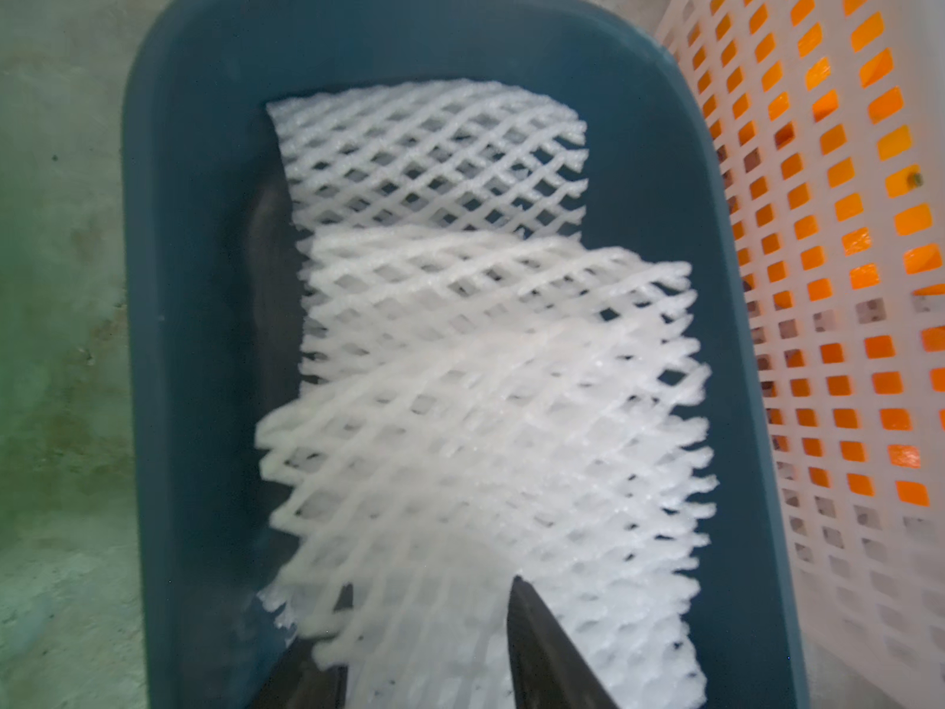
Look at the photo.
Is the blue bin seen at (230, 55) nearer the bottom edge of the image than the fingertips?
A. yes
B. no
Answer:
B
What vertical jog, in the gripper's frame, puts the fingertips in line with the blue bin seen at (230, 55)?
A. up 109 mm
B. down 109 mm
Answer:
A
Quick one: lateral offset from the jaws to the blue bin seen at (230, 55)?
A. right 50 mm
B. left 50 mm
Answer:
B
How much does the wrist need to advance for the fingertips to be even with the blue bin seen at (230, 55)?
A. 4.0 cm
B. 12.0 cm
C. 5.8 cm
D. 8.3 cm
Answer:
C
